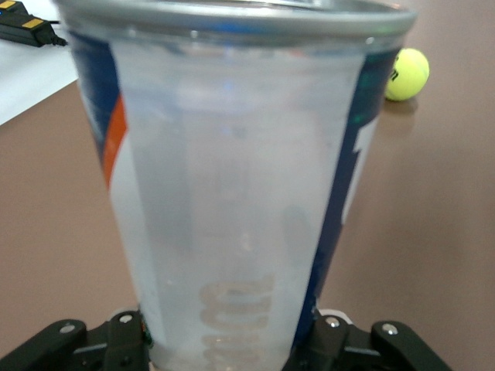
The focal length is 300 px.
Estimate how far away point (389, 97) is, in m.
0.421
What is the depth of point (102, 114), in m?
0.065
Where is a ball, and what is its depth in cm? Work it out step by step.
Position in the image: (410, 73)
Endpoints: (400, 100), (417, 50)
Size in the image = √((417 − 400)² + (100 − 50)²) = 53 px
Physical size ≈ 6.8 cm
Depth = focal length × physical size / size in the image = 300 × 6.8 / 53 = 38.5 cm
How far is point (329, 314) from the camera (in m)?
0.117
